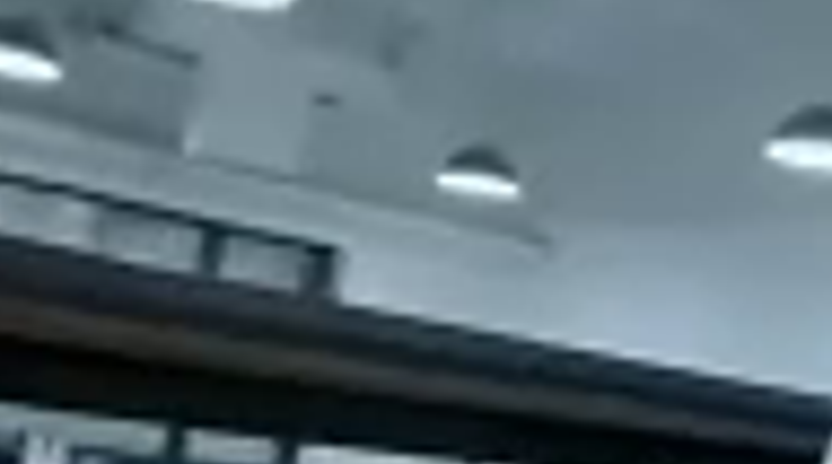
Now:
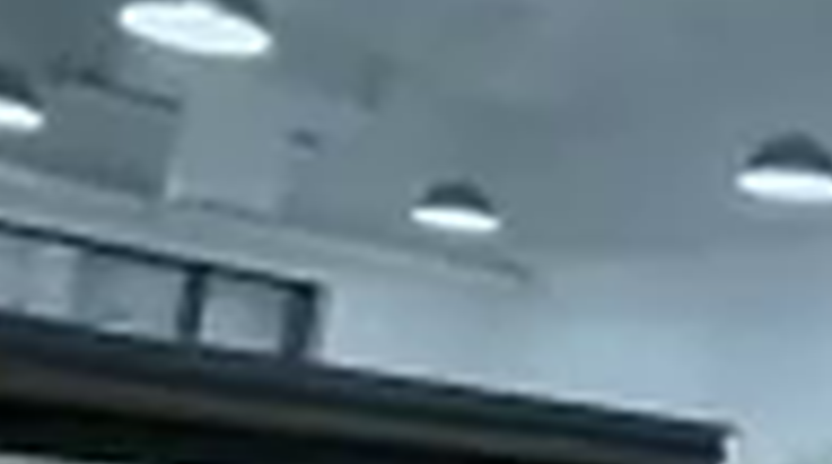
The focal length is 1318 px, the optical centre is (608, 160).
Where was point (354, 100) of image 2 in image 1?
[380, 60]
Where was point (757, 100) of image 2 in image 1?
[791, 69]
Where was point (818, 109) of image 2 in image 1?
out of view
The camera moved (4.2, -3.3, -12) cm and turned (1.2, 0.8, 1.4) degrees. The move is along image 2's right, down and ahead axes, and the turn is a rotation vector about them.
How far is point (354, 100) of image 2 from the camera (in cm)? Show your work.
In image 1: (380, 60)
Lens distortion: small
Without the rotation = (380, 60) rotated by (-1.2, -0.8, -1.4) degrees = (359, 93)
Shift in y = 93 − 100 = -7 px, too small to triangulate
Depth by eye ≈ 692.7 cm
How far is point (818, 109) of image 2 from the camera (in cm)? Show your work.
In image 1: out of view, so can't triangulate
Depth by eye ≈ 634.5 cm
